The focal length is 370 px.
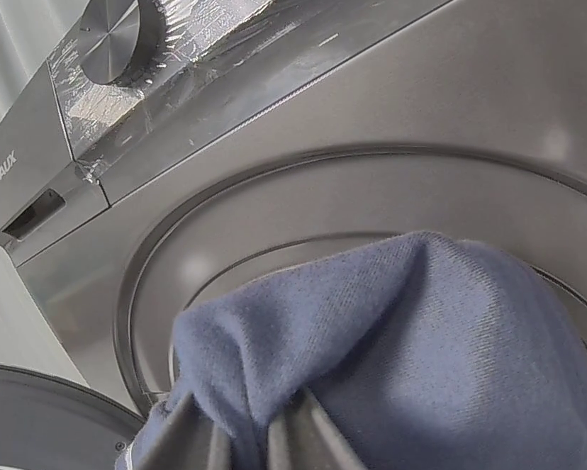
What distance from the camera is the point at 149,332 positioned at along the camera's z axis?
0.29 m

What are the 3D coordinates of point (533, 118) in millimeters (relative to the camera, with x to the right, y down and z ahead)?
(102, -44, 137)

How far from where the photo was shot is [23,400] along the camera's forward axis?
0.25 m

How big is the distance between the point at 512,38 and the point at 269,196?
138mm

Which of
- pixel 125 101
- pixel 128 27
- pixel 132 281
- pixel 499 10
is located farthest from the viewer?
pixel 132 281

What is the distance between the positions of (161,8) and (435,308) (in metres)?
0.18

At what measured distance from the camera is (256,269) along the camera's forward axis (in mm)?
229

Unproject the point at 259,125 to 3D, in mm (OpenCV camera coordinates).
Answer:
(-16, -53, 173)

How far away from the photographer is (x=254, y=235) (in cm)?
21.6

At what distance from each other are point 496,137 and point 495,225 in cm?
4.4

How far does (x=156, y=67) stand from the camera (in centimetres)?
16.8

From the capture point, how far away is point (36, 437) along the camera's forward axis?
24.9 cm

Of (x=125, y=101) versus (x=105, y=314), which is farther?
(x=105, y=314)

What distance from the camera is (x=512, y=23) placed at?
12.2cm

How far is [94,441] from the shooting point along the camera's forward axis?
10.88 inches

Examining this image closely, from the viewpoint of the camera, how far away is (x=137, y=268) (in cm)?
25.7

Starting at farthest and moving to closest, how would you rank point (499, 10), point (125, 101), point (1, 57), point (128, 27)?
point (1, 57)
point (125, 101)
point (128, 27)
point (499, 10)

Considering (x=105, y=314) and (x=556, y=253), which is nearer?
(x=556, y=253)

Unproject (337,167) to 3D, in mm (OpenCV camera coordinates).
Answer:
(22, -32, 178)

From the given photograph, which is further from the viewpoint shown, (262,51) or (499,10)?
(262,51)

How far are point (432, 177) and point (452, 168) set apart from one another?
0.01 m

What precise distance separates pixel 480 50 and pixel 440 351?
0.390 ft

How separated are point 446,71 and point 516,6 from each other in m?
0.04
